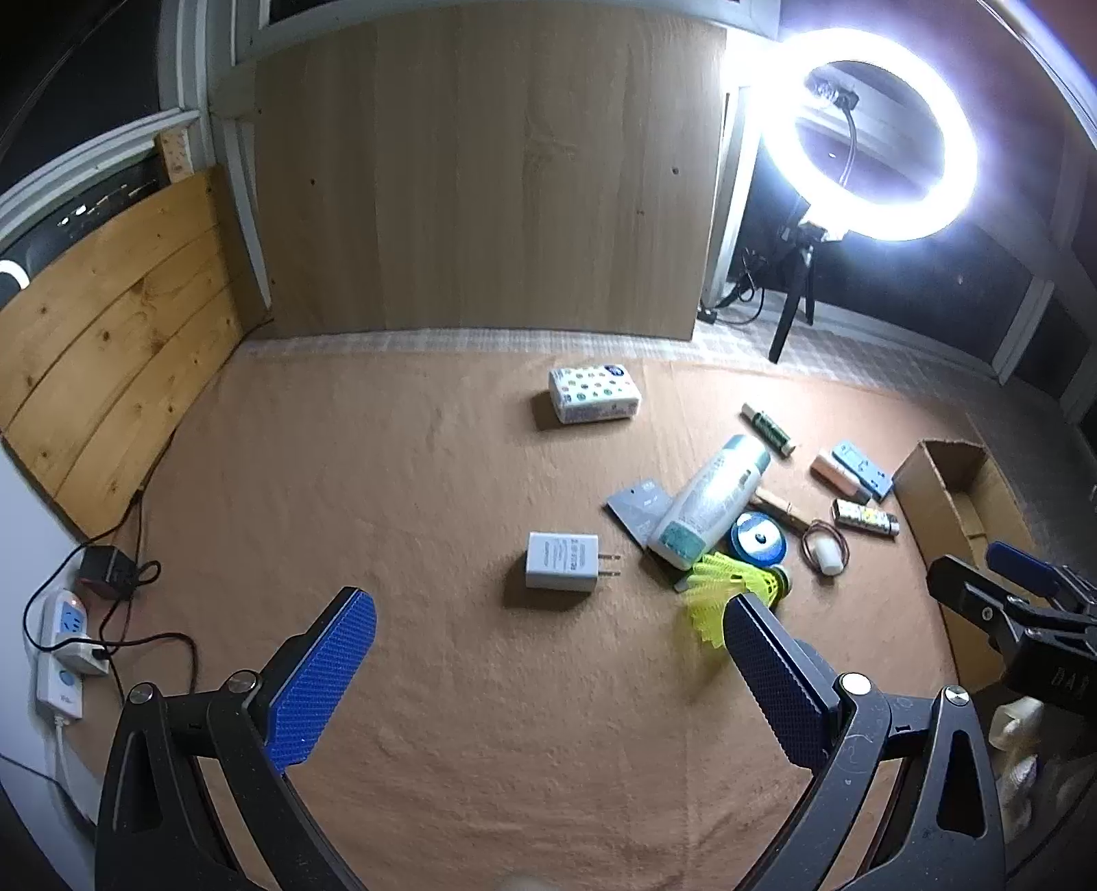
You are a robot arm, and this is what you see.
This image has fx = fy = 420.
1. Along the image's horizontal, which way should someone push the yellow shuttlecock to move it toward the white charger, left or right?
left
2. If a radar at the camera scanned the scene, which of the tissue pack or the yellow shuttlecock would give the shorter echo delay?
the yellow shuttlecock
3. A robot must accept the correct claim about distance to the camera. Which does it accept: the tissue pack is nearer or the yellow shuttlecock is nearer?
the yellow shuttlecock is nearer
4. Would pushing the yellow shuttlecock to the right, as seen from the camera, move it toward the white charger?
no
